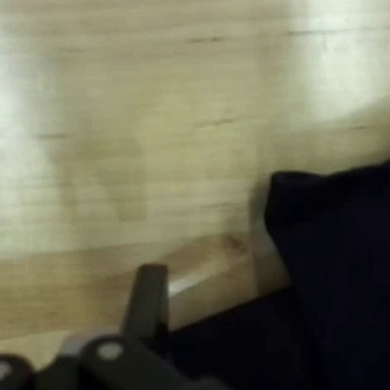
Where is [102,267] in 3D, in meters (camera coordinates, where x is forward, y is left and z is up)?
(0.185, 0.027, -0.022)

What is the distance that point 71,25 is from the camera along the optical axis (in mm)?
165

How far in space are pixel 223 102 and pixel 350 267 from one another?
0.058 m

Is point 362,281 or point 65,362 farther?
point 362,281

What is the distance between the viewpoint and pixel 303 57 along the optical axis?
17.4cm

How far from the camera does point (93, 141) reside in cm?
17.4

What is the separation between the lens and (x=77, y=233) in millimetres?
181

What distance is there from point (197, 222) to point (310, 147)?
0.132 ft

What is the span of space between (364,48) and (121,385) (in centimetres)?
12.0

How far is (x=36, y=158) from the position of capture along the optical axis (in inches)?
6.81

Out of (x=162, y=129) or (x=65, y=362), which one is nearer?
(x=65, y=362)

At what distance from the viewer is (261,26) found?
171 mm

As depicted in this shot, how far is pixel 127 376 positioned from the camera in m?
0.106

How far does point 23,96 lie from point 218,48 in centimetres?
5.4

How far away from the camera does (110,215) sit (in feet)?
0.592

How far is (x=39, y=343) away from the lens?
18.9 centimetres

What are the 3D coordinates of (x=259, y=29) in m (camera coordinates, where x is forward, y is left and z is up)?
(0.171, -0.018, 0.045)

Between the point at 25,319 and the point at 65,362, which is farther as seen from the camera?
the point at 25,319

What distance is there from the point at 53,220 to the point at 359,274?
0.088 meters

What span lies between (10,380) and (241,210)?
3.82 inches

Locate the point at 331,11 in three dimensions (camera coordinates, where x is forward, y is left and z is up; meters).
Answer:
(0.172, -0.038, 0.051)
